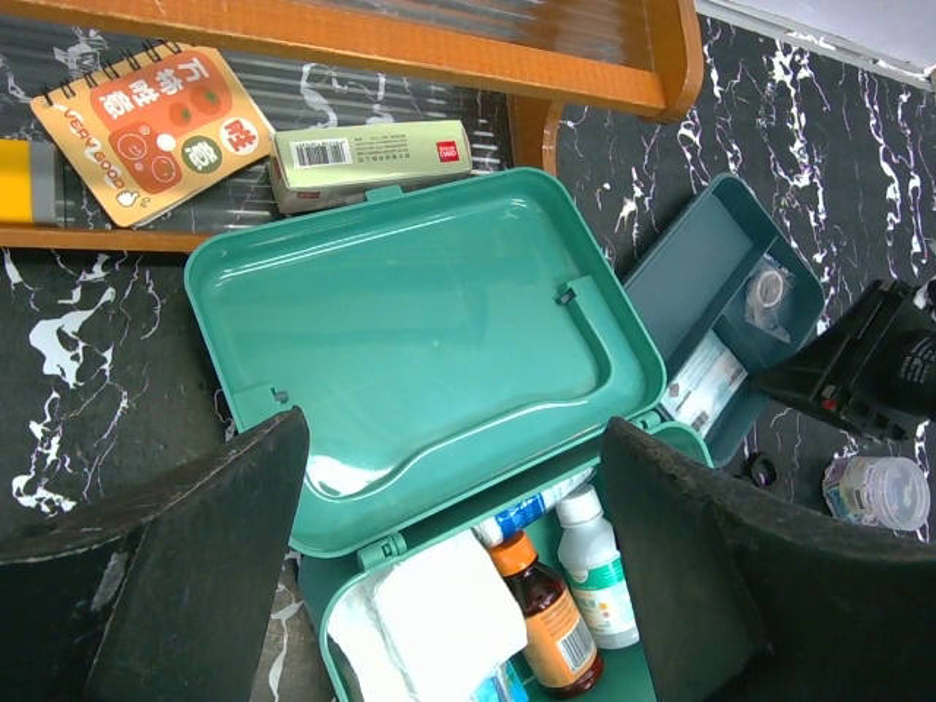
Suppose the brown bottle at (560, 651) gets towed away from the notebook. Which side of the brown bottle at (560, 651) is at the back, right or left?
left
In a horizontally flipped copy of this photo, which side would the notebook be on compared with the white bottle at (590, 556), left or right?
right
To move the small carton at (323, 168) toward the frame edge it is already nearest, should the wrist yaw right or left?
right
